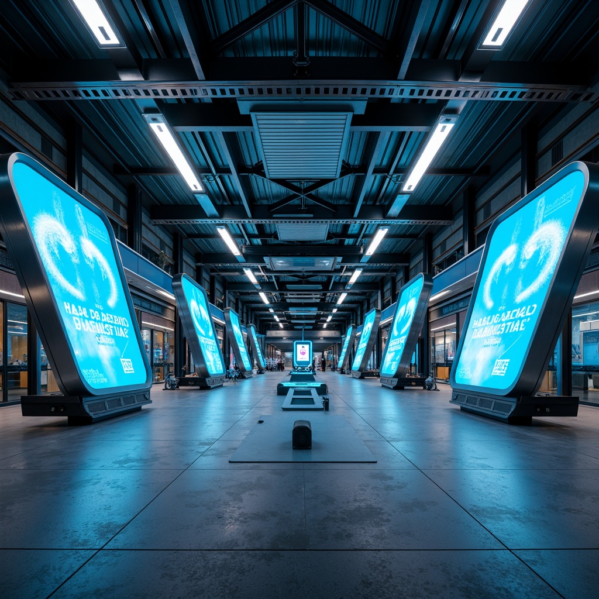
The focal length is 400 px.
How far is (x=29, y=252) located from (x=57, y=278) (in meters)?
0.56

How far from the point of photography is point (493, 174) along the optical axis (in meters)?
12.4

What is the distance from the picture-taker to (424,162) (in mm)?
9383

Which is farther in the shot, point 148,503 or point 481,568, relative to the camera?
point 148,503

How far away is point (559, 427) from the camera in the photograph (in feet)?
18.9

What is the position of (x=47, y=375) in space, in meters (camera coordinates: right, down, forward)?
(-6.75, 2.05, 10.77)

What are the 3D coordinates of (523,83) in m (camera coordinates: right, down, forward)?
(3.77, -3.63, 6.75)

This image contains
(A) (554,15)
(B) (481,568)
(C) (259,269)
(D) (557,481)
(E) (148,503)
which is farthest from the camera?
(C) (259,269)

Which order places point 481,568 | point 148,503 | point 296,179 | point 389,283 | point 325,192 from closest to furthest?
1. point 481,568
2. point 148,503
3. point 296,179
4. point 325,192
5. point 389,283

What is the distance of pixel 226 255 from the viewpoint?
2119cm

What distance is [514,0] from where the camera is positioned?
195 inches

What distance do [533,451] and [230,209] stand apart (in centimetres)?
1195

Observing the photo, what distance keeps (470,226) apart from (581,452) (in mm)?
10679

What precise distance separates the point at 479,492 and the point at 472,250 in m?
12.1

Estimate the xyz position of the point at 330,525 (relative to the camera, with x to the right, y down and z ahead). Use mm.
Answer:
(179, 1321, 2348)

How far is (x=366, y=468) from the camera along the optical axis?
355 cm

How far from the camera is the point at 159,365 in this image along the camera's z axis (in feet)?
58.5

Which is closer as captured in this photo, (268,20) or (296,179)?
(268,20)

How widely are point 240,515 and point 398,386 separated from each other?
11.5 meters

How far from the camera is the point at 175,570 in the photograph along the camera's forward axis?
1.87 metres

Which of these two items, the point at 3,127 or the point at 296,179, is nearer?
the point at 3,127

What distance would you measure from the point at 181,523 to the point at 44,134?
32.5 ft

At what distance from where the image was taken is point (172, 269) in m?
17.8
